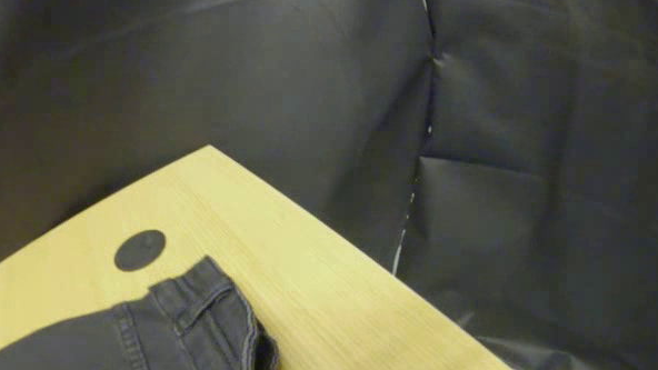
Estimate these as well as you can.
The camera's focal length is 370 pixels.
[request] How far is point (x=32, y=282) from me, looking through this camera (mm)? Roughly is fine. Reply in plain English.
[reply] The distance between the camera and point (x=32, y=282) comes out to 240 millimetres.
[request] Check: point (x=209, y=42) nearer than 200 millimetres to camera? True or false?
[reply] false
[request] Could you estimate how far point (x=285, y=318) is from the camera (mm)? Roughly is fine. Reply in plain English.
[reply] From the viewpoint of this photo, point (x=285, y=318) is 183 millimetres away.
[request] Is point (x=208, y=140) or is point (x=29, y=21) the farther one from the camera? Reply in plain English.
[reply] Of point (x=208, y=140) and point (x=29, y=21), the one with the larger depth is point (x=208, y=140).
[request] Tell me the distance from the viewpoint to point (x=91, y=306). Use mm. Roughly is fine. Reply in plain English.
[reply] Point (x=91, y=306) has a depth from the camera of 209 millimetres.
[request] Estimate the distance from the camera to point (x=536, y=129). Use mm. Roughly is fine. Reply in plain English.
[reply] The photo places point (x=536, y=129) at a depth of 530 millimetres.
